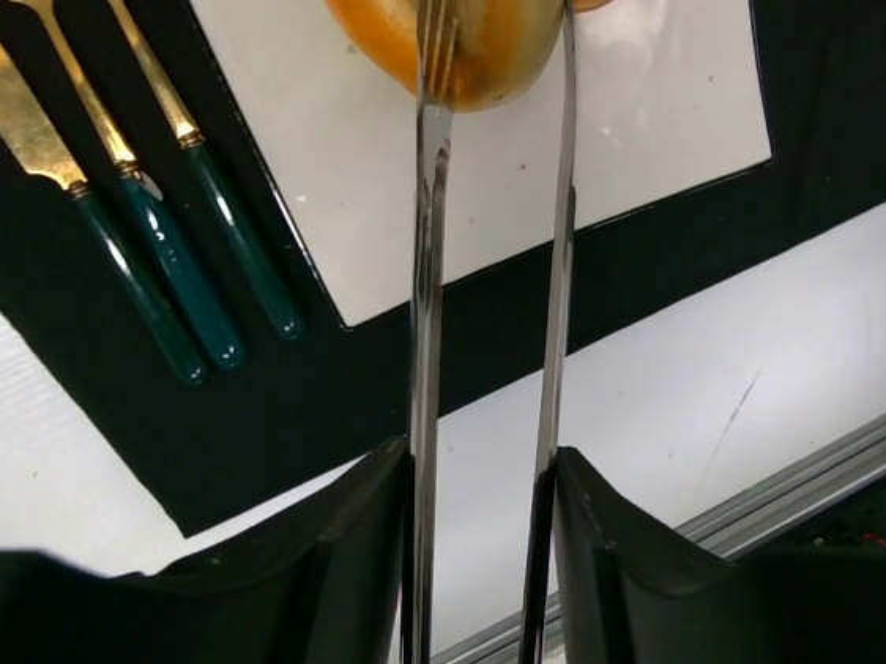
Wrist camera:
Hey, is the green-handled cutlery located at (174, 268) within 20 cm of your fingertips right now?
=> yes
remaining gripper advance to the black placemat located at (852, 95)? Reply in plain English.
=> Only counting the approach direction, the black placemat located at (852, 95) is forward of the fingertip plane by 22.3 cm.
is the gripper right of the black placemat located at (852, 95)
=> no
Distance from the jaw tips to the bread roll located at (481, 71) along the approach axis? Reply in plain English.
=> For the fingertips to be even with the bread roll located at (481, 71), the arm must advance 12.1 cm.
